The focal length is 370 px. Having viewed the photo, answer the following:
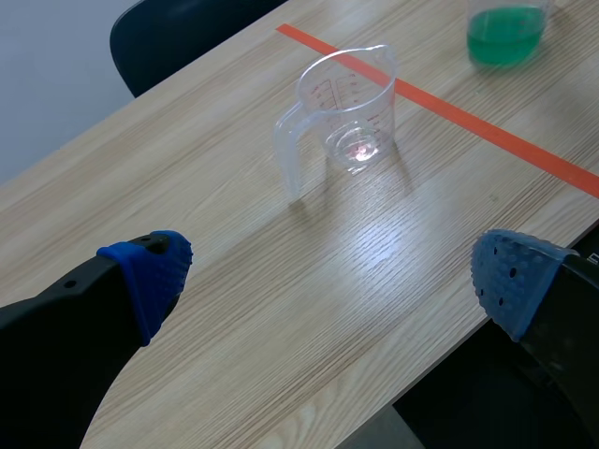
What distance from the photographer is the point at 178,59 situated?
67.6 centimetres

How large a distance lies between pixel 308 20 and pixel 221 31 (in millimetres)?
200

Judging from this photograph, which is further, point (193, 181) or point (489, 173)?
point (193, 181)

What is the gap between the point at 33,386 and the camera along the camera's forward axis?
65 millimetres

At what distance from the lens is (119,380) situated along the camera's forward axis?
32.4 cm

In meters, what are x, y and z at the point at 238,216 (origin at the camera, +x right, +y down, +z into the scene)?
(-0.069, -0.017, 0.393)

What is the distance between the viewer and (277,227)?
14.52 inches

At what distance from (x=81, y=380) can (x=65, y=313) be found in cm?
1.6

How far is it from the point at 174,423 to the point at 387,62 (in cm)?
35.8

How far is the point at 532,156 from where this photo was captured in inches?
13.02

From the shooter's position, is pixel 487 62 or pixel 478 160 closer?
pixel 478 160

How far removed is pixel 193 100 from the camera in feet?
1.802

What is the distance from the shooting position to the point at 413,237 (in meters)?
0.321

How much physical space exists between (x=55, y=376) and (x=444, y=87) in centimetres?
44.4

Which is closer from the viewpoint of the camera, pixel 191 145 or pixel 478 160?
pixel 478 160

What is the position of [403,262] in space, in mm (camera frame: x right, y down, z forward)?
(86, 26, 311)

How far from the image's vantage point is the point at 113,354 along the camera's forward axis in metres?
0.084

